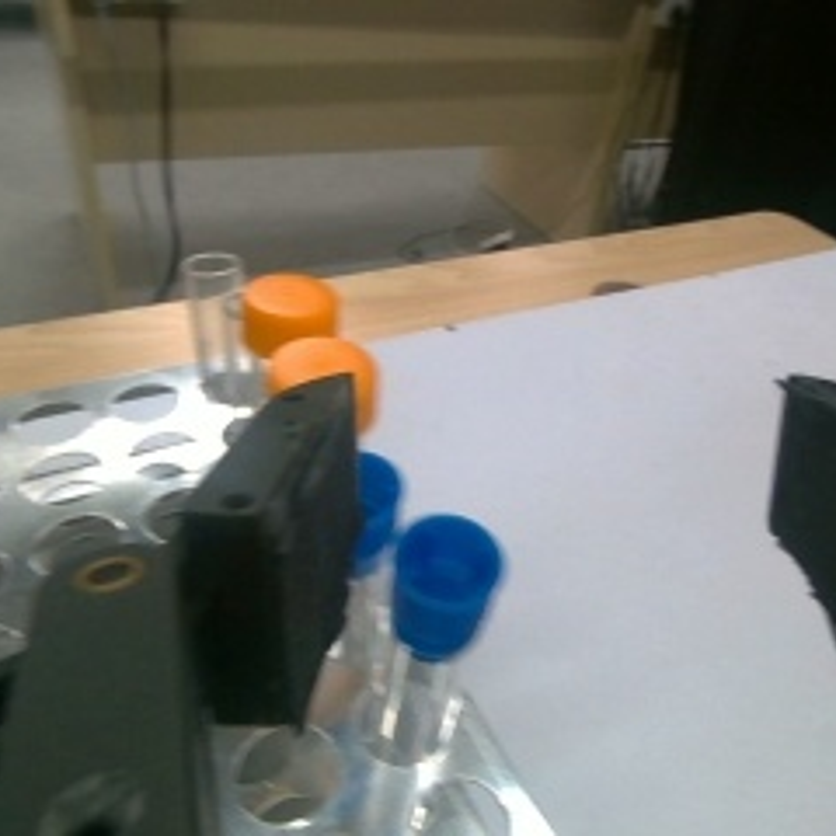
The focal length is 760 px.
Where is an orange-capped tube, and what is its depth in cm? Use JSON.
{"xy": [287, 297], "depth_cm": 16.0}
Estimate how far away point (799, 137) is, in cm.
135.6
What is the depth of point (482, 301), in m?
0.47
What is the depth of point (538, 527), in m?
0.30
